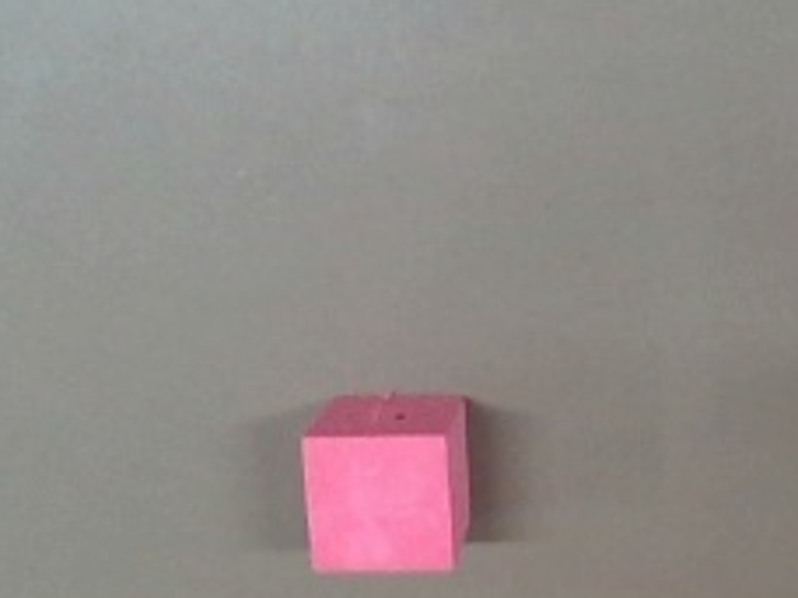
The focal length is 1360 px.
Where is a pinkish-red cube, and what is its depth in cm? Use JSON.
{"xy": [386, 456], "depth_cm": 54.8}
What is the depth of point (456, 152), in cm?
58.0
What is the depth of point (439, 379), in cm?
60.2
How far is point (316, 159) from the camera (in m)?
0.582
